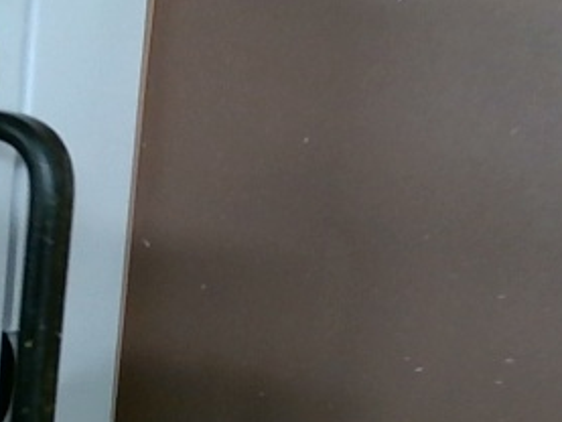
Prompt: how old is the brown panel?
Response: i can't tell its age from a photo.

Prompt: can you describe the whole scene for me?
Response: most of the view is a flat brown surface with a few small light specks scattered on it. along the left there's a whitish panel, and in front of it a dark, rounded bar that bends at the top like a handle.

Prompt: Which one is closer up, the thin black handle located at (47, 382) or the surface at (193, 39)? Tell me briefly.
Response: Going with the thin black handle located at (47, 382).

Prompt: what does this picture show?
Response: it's a close view of a plain brown surface next to a pale panel, with a dark curved bar at the left edge.

